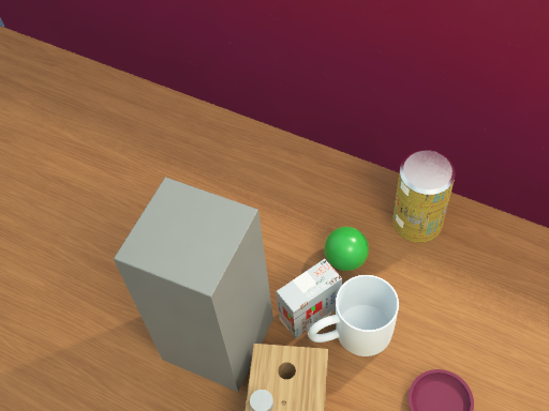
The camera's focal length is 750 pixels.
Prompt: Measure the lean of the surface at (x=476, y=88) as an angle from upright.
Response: 0 degrees.

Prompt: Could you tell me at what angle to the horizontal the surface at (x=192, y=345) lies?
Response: 90 degrees.

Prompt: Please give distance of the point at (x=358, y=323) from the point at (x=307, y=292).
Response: 0.098 m.

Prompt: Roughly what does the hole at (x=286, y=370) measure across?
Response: 0.020 m.

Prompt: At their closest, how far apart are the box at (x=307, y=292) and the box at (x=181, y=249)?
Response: 0.007 m.

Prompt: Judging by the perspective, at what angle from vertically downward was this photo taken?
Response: 33 degrees.

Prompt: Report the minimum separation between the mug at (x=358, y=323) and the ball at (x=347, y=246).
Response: 0.038 m.

